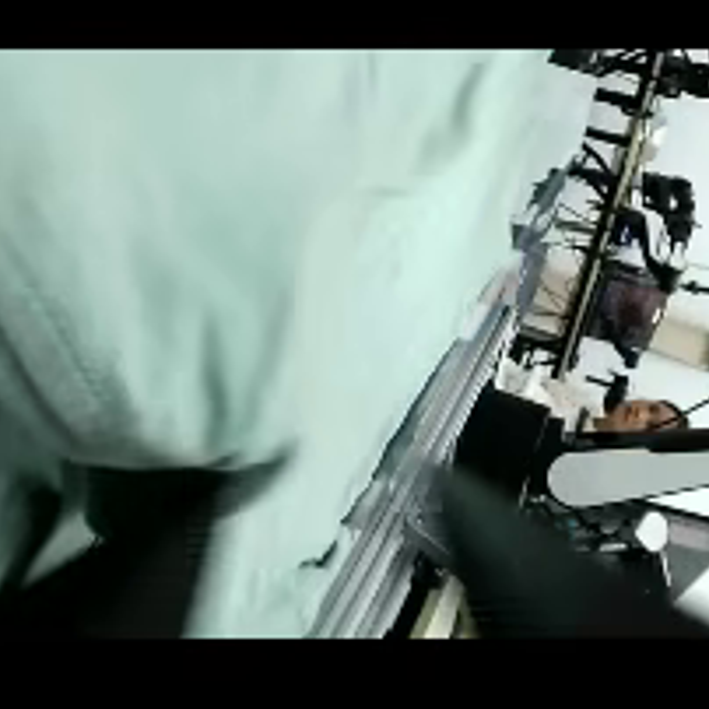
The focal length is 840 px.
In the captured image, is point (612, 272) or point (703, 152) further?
point (703, 152)

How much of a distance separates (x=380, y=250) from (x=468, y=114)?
122mm

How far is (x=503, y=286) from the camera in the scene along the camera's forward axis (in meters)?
0.880

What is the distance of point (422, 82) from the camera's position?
36.7cm

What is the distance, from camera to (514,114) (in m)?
0.588

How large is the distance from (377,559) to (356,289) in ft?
1.086

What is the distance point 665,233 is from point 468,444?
2109mm

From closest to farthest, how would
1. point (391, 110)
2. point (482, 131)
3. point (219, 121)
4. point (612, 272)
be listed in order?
point (219, 121)
point (391, 110)
point (482, 131)
point (612, 272)

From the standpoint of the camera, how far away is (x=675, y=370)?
4.515 meters

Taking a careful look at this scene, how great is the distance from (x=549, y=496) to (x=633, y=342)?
2.522 metres

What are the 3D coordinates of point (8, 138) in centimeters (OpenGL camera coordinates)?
(-6.2, 3.9, -14.9)

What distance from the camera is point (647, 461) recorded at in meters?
0.805

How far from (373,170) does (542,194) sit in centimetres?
64.6

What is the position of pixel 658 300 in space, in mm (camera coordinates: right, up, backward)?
(1068, 192, -3004)

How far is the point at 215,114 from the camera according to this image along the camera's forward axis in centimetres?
21.4

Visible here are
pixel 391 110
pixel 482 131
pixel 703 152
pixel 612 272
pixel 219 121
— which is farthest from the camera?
pixel 703 152

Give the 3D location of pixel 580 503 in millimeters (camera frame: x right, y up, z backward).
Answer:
(211, -140, -795)

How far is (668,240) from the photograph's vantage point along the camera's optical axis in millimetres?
2654

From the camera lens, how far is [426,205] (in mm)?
445

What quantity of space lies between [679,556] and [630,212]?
1293mm

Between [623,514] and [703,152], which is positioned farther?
[703,152]

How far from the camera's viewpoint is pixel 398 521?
0.677 metres
